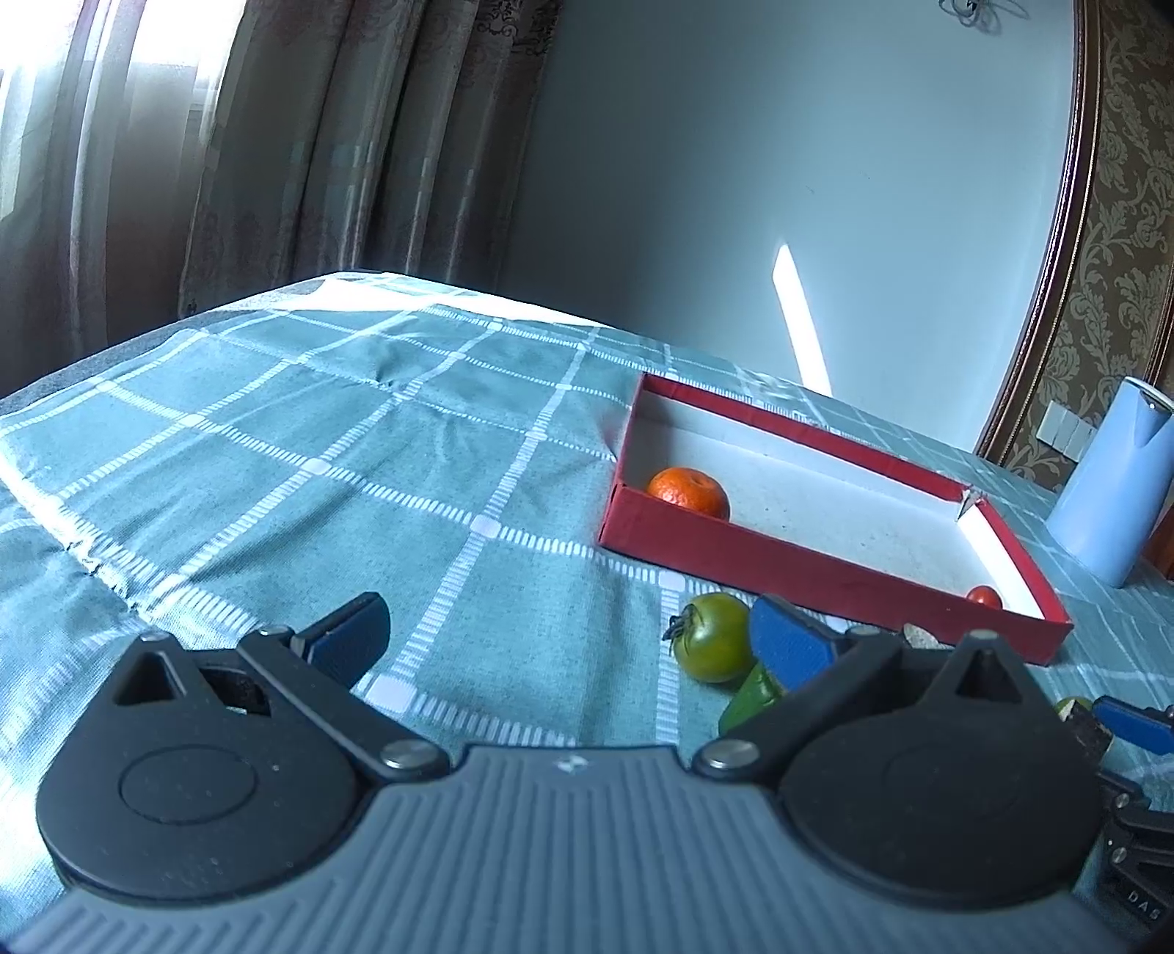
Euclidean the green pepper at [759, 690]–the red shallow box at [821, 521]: 205 millimetres.
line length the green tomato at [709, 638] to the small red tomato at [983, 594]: 216 millimetres.
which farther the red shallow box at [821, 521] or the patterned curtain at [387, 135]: The patterned curtain.
